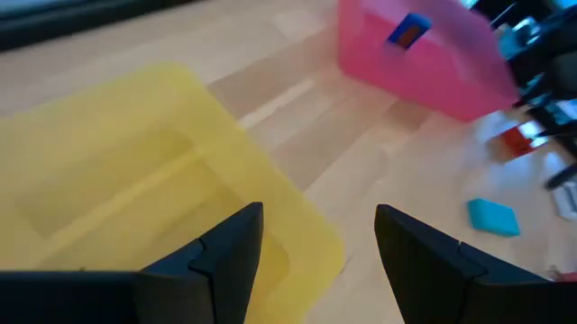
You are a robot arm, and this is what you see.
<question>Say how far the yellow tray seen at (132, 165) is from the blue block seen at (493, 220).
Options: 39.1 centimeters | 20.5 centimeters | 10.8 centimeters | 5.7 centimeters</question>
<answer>39.1 centimeters</answer>
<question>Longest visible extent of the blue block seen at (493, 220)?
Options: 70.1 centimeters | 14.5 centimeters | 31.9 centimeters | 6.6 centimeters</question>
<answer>6.6 centimeters</answer>
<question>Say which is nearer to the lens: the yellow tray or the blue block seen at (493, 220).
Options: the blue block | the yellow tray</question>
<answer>the yellow tray</answer>
